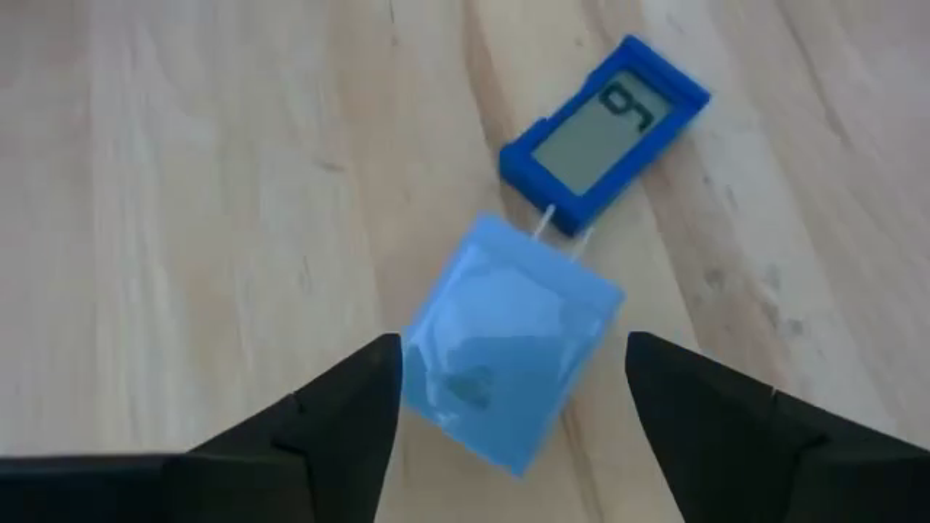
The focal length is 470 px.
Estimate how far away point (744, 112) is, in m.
0.163
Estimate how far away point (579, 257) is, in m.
0.153
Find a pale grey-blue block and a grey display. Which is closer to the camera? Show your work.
Pale grey-blue block: at (500, 342), depth ≈ 11.9 cm
Grey display: at (603, 131), depth ≈ 15.0 cm
Depths: 11.9 < 15.0
Closer to the camera: pale grey-blue block
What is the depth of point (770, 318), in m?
0.146
